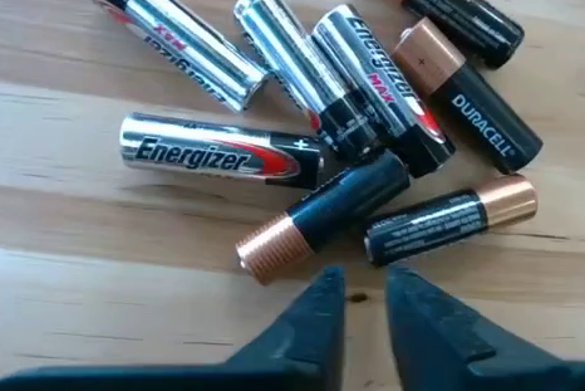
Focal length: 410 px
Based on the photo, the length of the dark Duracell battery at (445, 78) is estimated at 2.0 inches.
